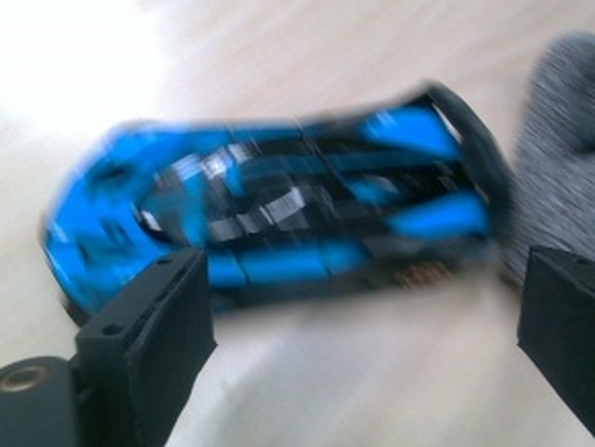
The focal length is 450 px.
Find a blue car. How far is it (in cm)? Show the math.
Position in the image: (346, 202)
Opposite edges: (46, 234), (508, 172)
Size in the image = sqrt((508 - 46)^2 + (234 - 172)^2) = 466 px
Real size: about 14.7 cm
Distance = focal length * real size / size in the image = 450 * 14.7 / 466 = 14.2 cm
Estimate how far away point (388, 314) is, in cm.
15.4
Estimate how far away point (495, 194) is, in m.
0.142
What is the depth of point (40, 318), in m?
0.144
